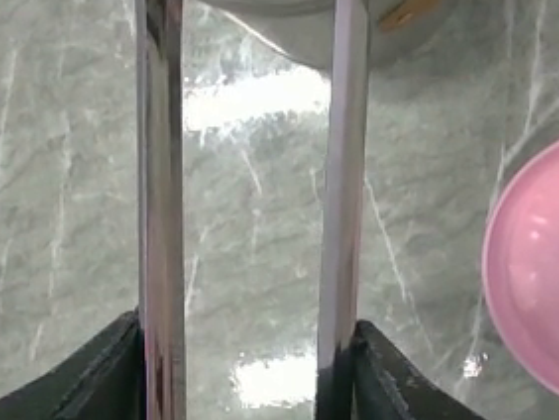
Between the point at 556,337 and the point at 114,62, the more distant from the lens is the point at 114,62.
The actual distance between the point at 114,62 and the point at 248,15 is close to 163 mm.
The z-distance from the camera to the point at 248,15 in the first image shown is 213 mm.
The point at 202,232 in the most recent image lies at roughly 358 mm from the camera.
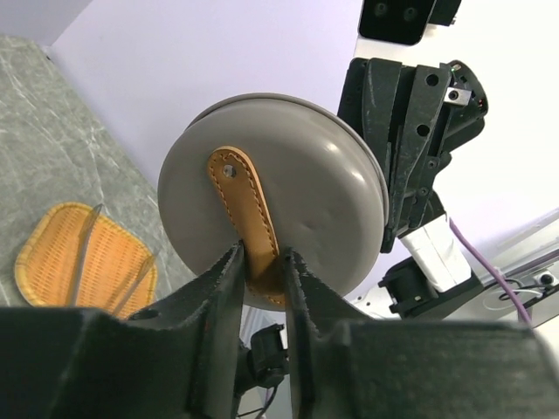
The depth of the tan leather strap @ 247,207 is 136 mm.
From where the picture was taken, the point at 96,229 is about 548 mm away.
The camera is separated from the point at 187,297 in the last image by 88 mm.
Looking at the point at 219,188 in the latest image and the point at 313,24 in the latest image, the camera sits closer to the point at 219,188 in the latest image.
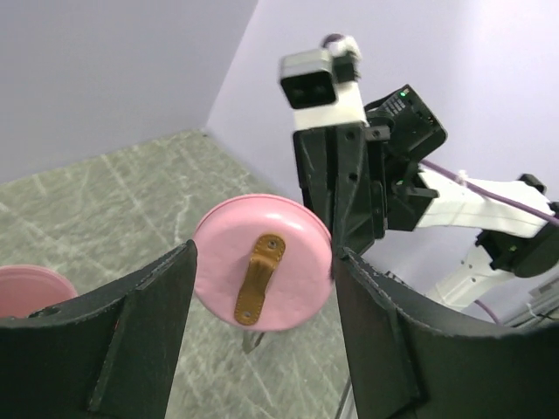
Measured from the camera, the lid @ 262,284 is 223 mm away.
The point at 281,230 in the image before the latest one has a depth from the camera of 144 mm.
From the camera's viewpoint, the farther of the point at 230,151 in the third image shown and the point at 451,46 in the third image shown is the point at 230,151 in the third image shown.
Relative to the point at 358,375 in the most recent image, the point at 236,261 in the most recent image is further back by 125 mm.
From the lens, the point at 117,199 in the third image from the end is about 365 mm away.
